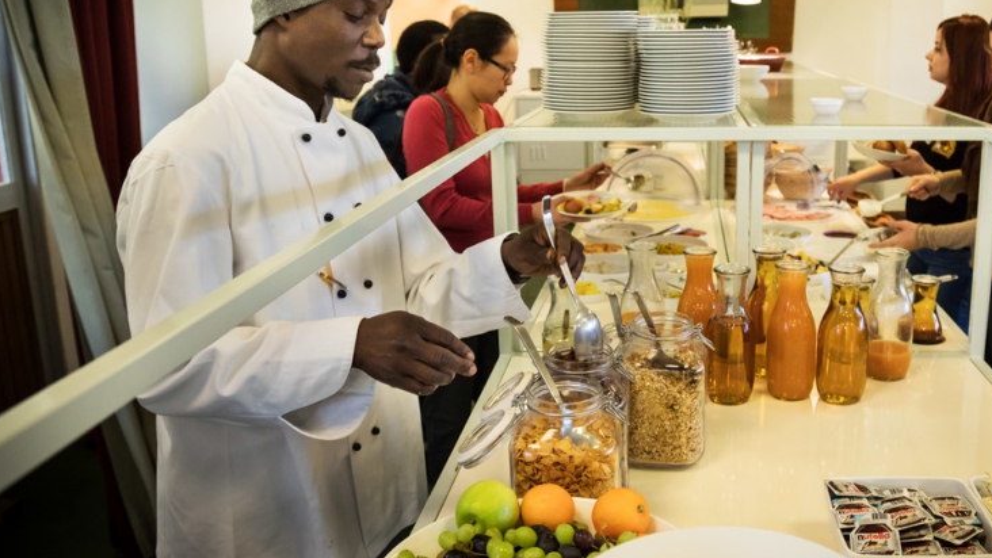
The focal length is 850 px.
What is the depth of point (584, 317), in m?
1.229
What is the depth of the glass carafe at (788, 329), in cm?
144.8
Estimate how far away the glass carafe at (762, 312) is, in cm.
152.8
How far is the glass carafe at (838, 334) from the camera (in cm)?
144.1
